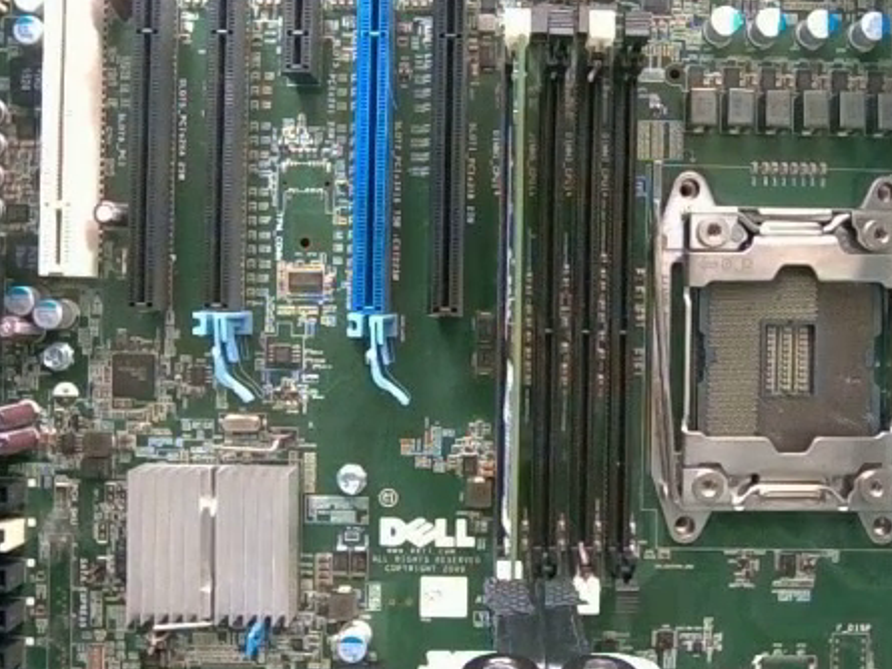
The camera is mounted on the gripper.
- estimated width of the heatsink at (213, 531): 4.5 cm.
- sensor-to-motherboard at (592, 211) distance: 21.9 cm.
